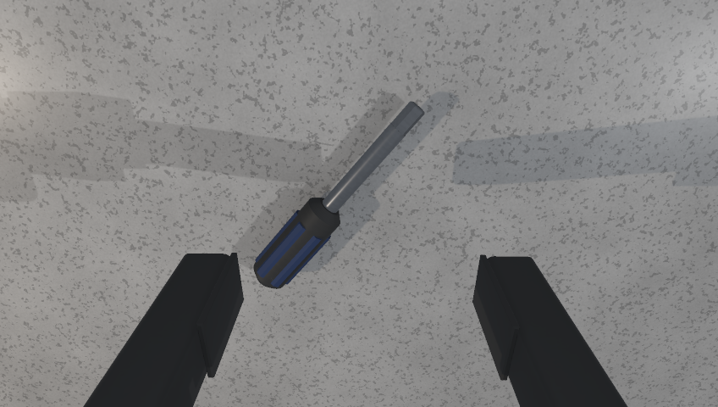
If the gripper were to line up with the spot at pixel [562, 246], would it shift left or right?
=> Right!
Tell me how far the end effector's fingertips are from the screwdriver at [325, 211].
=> The gap is 49 mm.
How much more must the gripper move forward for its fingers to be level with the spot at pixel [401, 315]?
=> Looks like 60 mm.
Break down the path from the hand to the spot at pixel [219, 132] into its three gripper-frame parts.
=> Should be 51 mm to the left, 20 mm up and 60 mm forward.
